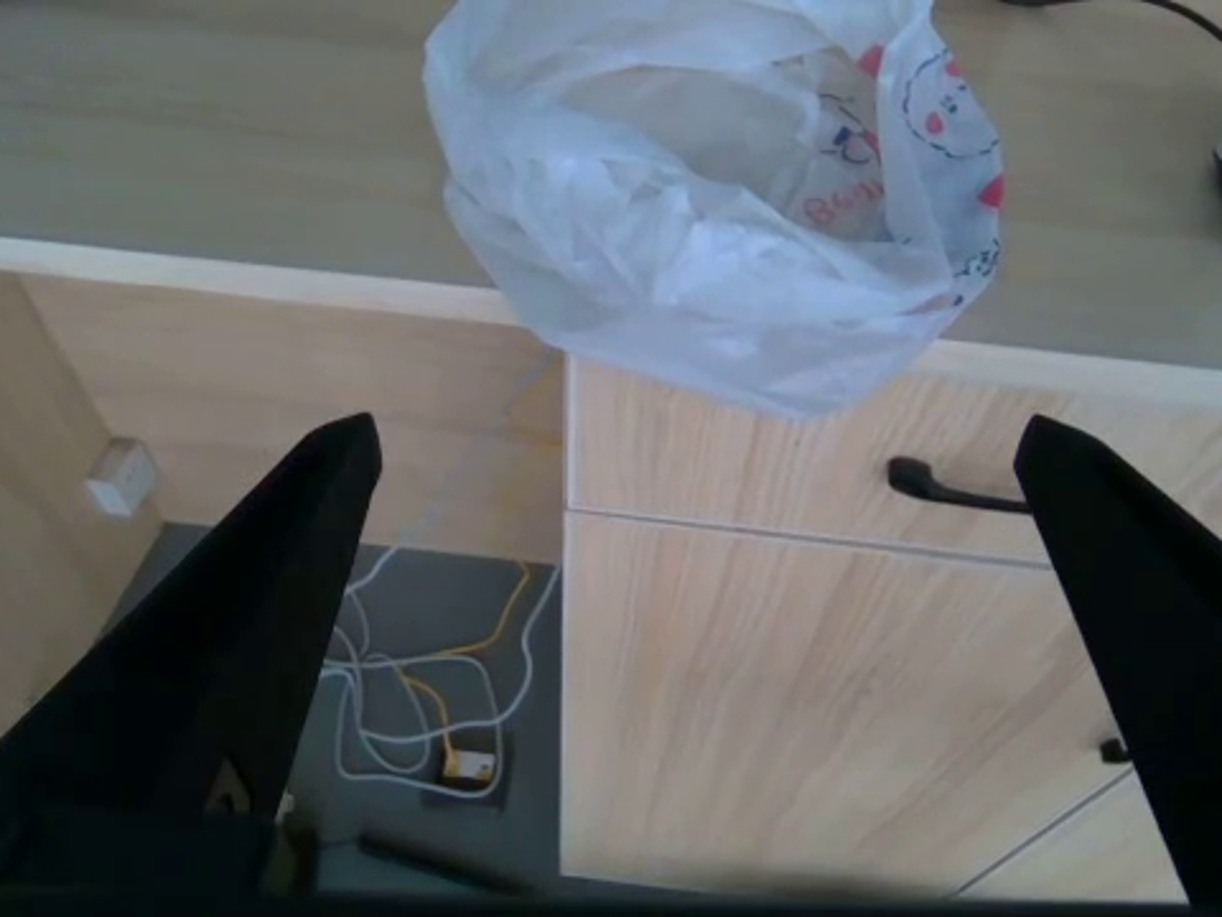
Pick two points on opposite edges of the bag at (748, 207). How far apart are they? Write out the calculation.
Real span: about 24.6 cm
Endpoints: (449, 207), (996, 207)
Span in pixels = 996 - 449 = 547 px
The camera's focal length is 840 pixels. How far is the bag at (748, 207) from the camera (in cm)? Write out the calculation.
Distance from the camera = focal length * real span / span in pixels = 840 * 24.6 / 547 = 37.8 cm
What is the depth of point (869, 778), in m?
0.702
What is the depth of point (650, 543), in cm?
48.5
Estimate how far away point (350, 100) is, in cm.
45.6
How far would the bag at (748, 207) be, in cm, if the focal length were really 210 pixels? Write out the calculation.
Distance from the camera = focal length * real span / span in pixels = 210 * 24.6 / 547 = 9.4 cm
